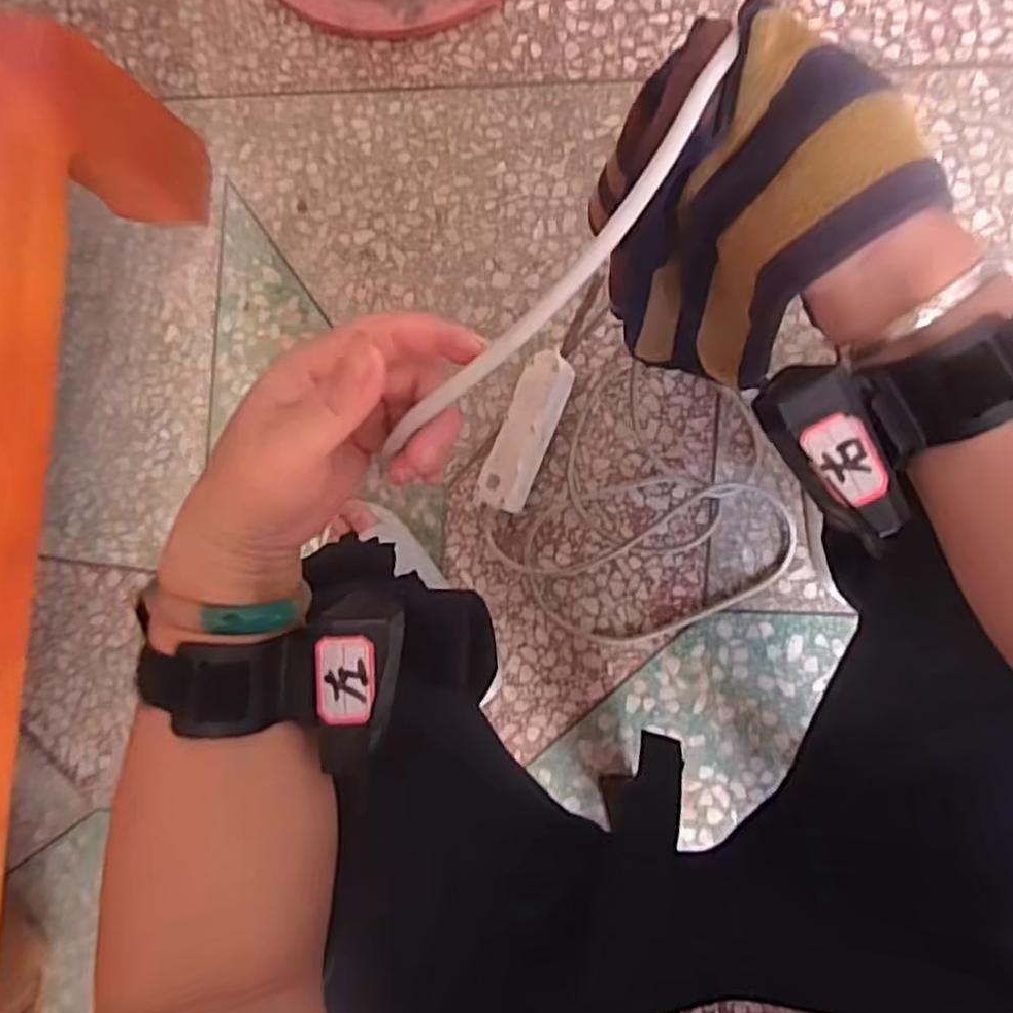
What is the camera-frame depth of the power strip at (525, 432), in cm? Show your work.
Edge pixels: (559, 352), (493, 510)
Actual size parallel to the image plane ≈ 17.8 cm
Size in pixels = sqrt((559 - 493)^2 + (510 - 352)^2) = 171 px
Focal length ≈ 730 px
Distance = focal length * actual size / size in pixels = 730 * 17.8 / 171 = 76.0 cm
